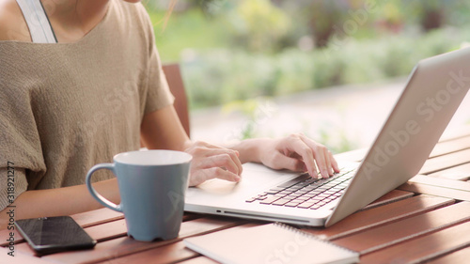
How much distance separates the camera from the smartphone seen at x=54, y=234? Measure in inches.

41.3 inches

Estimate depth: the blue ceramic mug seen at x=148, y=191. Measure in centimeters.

101.9 centimeters

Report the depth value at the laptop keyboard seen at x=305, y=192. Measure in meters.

1.174 meters

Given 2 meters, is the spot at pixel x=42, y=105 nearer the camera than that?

yes

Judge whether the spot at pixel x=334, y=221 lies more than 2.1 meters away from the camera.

no

